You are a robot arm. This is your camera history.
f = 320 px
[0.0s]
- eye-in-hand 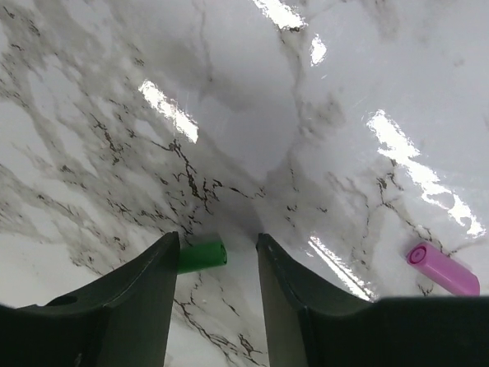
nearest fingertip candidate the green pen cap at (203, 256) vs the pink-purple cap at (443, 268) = the green pen cap
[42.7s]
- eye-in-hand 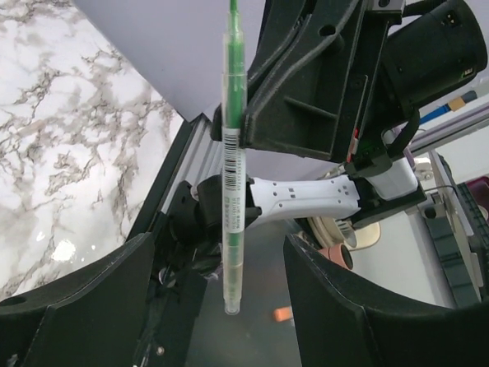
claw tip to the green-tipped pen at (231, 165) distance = 39 millimetres
